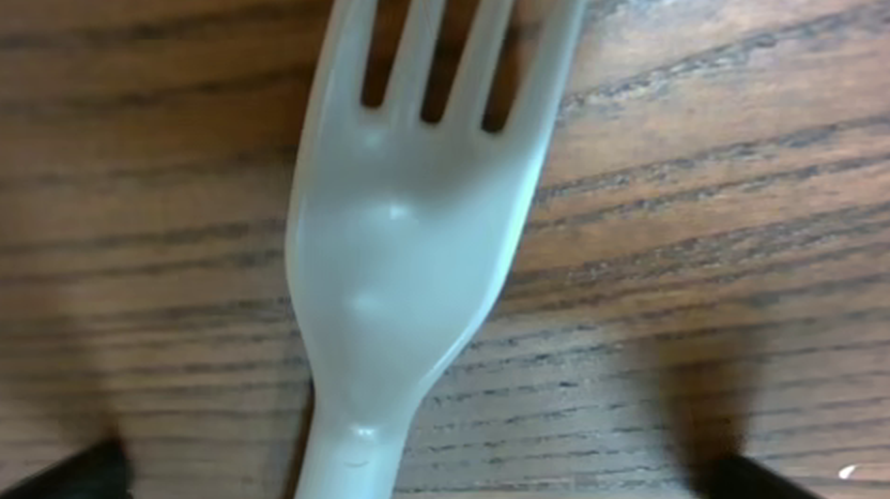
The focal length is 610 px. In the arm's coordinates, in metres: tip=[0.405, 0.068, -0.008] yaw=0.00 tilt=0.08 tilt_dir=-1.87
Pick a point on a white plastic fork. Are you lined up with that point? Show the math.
White plastic fork: at (412, 188)
Spot straight below the gripper: (415, 474)
Error right in the image ≈ -0.001 m
Error up in the image ≈ 0.050 m
Image right, in the arm's axes = (cos(yaw), sin(yaw)) = (cos(0.00), sin(0.00)) = (1.000, 0.000)
Image up, in the arm's axes = (-sin(yaw), cos(yaw)) = (0.000, 1.000)
Move = error right × image right + error up × image up = -0.001 × (1.000, 0.000) + 0.050 × (0.000, 1.000) = (-0.001, 0.050) m
Target = tip + move = (0.405, 0.068) + (-0.001, 0.050) = (0.404, 0.118) m
Distance to move = √((-0.001)² + 0.050²) = 0.050 m
Lined up (within 0.02 m)? 0.050 ≥ 0.02, so no
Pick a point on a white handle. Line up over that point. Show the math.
White handle: at (353, 454)
Spot straight below the gripper: (415, 474)
Error right in the image ≈ -0.009 m
Error up in the image ≈ 0.006 m
Image right, in the arm's axes = (cos(yaw), sin(yaw)) = (cos(0.00), sin(0.00)) = (1.000, 0.000)
Image up, in the arm's axes = (-sin(yaw), cos(yaw)) = (0.000, 1.000)
Move = error right × image right + error up × image up = -0.009 × (1.000, 0.000) + 0.006 × (0.000, 1.000) = (-0.009, 0.006) m
Target = tip + move = (0.405, 0.068) + (-0.009, 0.006) = (0.396, 0.074) m
Distance to move = √((-0.009)² + 0.006²) = 0.011 m
Lined up to begin with (within 0.02 m)? 0.011 < 0.02, so yes
